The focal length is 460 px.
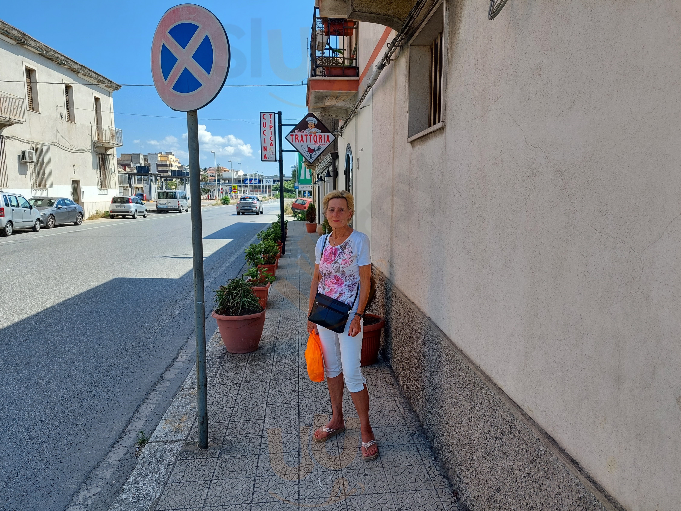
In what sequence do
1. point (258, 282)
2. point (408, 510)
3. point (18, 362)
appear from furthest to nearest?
1. point (258, 282)
2. point (18, 362)
3. point (408, 510)

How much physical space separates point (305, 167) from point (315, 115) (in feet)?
31.9

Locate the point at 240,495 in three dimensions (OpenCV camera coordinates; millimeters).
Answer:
(-588, 1410, 2718)

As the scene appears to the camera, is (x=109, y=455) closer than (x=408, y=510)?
No

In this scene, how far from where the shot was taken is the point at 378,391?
13.5 feet

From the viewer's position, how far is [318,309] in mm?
3108

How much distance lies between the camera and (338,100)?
8668mm

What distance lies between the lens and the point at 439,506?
259 cm

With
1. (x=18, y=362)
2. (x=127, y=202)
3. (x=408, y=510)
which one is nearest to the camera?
(x=408, y=510)

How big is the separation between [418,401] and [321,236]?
150 centimetres

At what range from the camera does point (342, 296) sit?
310 cm

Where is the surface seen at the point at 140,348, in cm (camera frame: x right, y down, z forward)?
(-234, 109, 540)

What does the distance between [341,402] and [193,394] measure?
1.54m

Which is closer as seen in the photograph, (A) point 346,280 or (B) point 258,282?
(A) point 346,280

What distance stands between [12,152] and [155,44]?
87.3 ft

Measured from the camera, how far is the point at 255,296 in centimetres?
525

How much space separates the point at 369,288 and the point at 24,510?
2425 millimetres

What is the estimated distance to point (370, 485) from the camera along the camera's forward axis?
2.80m

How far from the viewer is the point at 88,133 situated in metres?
31.6

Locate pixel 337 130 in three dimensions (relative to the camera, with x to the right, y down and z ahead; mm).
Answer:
(-75, -3165, 11738)

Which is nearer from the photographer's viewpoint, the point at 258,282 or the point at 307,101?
the point at 258,282

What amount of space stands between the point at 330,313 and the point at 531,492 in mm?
1547

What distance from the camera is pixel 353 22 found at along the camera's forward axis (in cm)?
894
